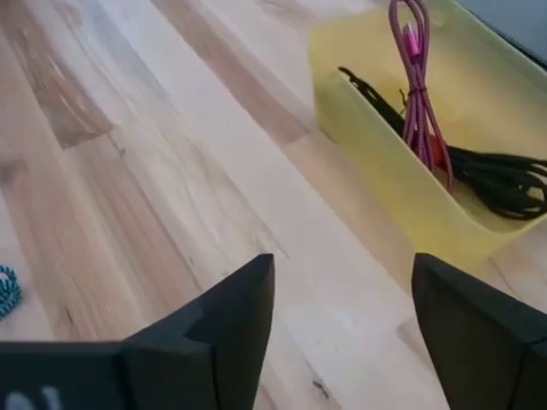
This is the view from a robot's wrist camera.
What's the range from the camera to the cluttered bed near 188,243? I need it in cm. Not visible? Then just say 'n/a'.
n/a
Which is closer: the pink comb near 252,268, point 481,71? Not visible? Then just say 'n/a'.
n/a
what depth is point 369,154 at
I need it in cm.
23.9
please estimate depth for point 439,268
I need it in cm.
8.9
